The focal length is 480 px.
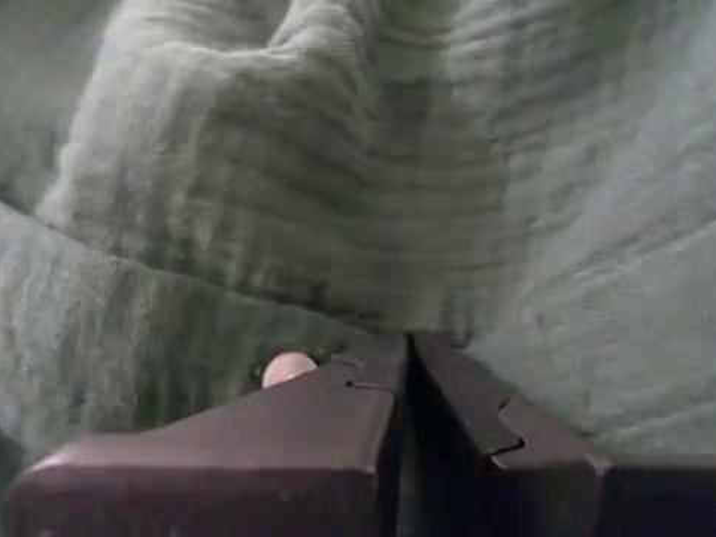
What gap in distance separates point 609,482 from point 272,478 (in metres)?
0.024

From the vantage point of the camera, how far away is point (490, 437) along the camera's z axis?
6.1cm

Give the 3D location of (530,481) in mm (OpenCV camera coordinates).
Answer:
(17, 21, 46)

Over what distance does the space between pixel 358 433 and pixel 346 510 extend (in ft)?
0.061

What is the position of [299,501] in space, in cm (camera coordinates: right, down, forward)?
(-0.4, 1.7, 3.5)

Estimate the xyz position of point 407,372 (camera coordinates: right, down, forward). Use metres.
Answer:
(0.009, 0.019, 0.090)

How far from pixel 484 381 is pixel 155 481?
0.187 ft

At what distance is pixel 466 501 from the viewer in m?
0.065

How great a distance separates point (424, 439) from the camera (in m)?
0.087

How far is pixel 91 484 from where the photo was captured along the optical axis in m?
0.034

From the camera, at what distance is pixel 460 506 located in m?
0.068

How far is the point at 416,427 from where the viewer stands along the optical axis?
3.60 inches

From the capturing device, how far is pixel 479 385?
78mm

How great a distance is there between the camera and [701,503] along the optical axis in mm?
34

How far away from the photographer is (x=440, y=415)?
7.6 centimetres
